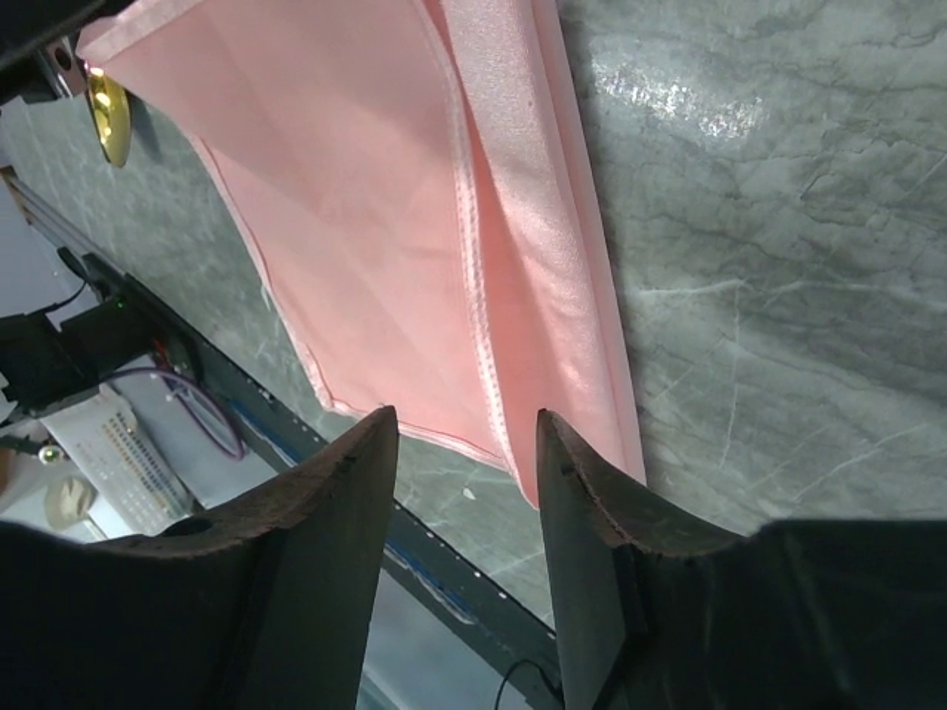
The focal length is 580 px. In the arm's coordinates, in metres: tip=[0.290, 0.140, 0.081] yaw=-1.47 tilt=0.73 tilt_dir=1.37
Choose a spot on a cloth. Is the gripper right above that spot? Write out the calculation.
Cloth: at (389, 147)
Where the gripper would land: (589, 321)
Gap right in the image ≈ -0.095 m
Gap up in the image ≈ 0.032 m
Image right, in the arm's axes = (cos(yaw), sin(yaw)) = (cos(-1.47), sin(-1.47)) = (0.101, -0.995)
Image up, in the arm's axes = (-sin(yaw), cos(yaw)) = (0.995, 0.101)
Move = gap right * image right + gap up * image up = -0.095 * (0.101, -0.995) + 0.032 * (0.995, 0.101) = (0.022, 0.098) m
New position = tip + move = (0.290, 0.140) + (0.022, 0.098) = (0.312, 0.238) m
Length of the move = sqrt(0.022^2 + 0.098^2) = 0.100 m
Lined up (within 0.02 m)? 0.100 >= 0.02, so no
